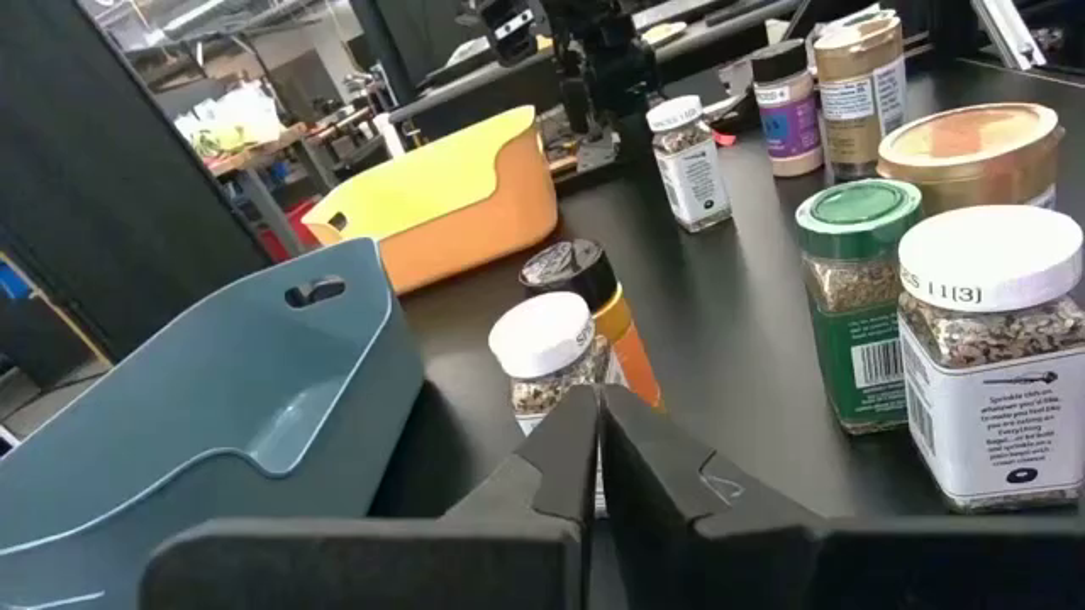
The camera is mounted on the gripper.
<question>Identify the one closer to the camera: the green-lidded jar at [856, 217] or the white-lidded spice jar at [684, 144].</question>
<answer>green-lidded jar</answer>
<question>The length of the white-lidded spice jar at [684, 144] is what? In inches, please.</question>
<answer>4.4</answer>
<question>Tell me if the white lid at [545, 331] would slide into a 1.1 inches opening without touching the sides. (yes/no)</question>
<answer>no</answer>
